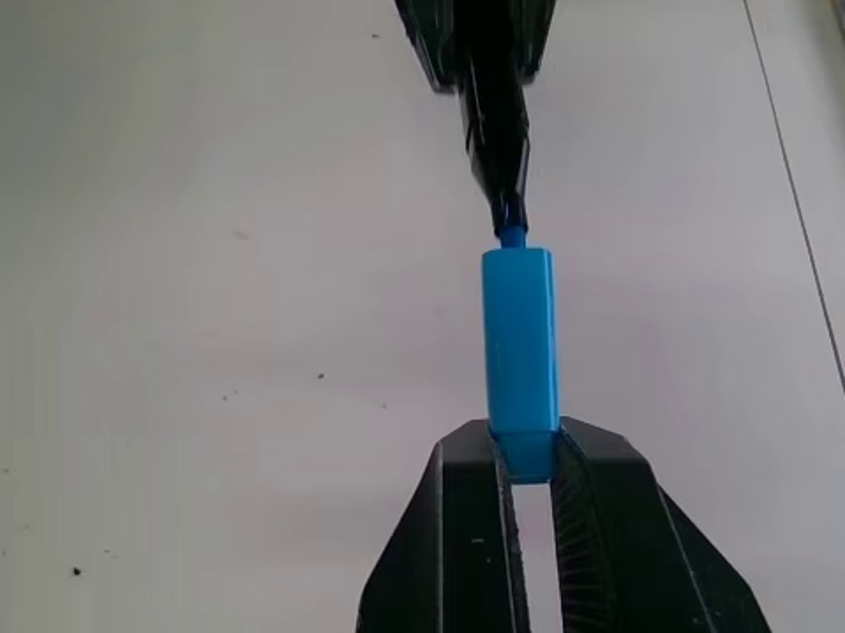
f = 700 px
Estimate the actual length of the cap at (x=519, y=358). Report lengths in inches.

1.4 inches

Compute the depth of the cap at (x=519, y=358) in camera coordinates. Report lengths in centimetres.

10.0 centimetres

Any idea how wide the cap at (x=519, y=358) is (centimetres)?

1.0 centimetres

